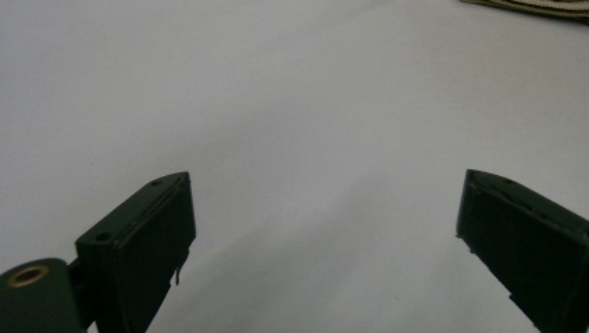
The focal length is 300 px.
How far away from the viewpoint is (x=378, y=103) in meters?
0.187

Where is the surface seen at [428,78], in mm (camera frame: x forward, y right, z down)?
(204, 91, -60)

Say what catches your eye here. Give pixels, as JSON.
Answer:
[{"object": "towel", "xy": [534, 6]}]

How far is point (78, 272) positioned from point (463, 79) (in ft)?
0.752

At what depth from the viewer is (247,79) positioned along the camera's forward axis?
0.193 meters

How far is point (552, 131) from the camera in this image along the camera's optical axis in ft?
0.594

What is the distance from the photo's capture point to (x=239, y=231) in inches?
5.34

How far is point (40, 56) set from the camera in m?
0.196

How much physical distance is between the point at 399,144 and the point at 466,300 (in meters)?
0.082

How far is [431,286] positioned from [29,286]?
0.427ft

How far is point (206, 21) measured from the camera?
0.228m

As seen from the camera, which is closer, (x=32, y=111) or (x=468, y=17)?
(x=32, y=111)

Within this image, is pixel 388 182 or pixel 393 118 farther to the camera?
pixel 393 118

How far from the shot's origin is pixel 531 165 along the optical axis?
16.5cm

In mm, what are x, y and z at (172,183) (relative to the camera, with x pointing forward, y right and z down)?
(81, -33, 5)

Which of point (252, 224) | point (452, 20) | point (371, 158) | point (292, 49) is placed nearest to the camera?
point (252, 224)

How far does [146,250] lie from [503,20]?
1.032 feet

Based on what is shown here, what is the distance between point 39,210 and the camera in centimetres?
13.6
